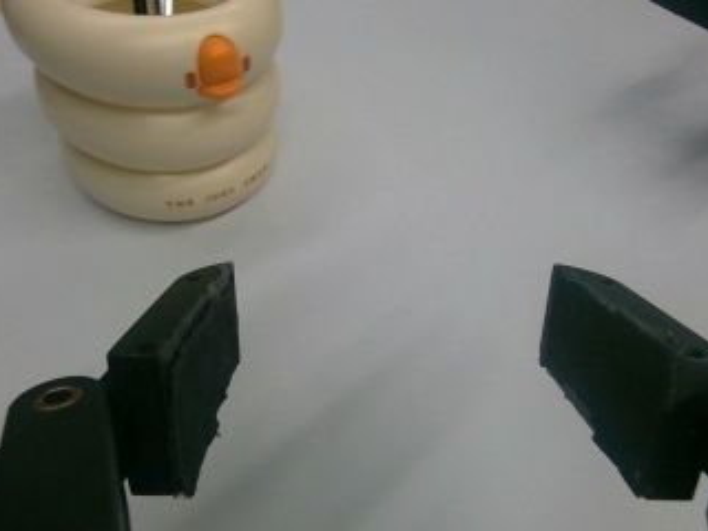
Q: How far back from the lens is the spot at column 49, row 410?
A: around 0.062 metres
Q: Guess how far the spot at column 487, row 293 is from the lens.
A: around 0.243 metres
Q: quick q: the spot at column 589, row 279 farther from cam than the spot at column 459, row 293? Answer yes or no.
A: no
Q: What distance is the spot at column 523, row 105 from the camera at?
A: around 0.346 metres
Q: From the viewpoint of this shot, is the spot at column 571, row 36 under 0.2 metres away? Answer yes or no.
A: no
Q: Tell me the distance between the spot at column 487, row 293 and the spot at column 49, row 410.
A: around 0.210 metres
